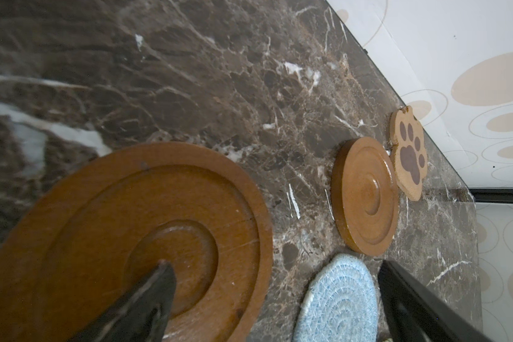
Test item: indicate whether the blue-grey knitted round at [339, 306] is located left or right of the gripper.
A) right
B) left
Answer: A
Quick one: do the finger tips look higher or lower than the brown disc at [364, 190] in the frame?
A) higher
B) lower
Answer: B
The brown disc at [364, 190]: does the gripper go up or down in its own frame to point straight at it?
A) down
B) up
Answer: A
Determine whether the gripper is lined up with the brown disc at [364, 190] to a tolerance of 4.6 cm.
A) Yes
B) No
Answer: B
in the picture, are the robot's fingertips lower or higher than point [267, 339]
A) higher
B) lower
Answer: A
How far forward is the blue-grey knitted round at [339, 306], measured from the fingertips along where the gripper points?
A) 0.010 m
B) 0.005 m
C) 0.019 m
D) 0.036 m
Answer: D
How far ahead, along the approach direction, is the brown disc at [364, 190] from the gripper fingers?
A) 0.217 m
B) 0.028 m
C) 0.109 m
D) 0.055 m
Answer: C
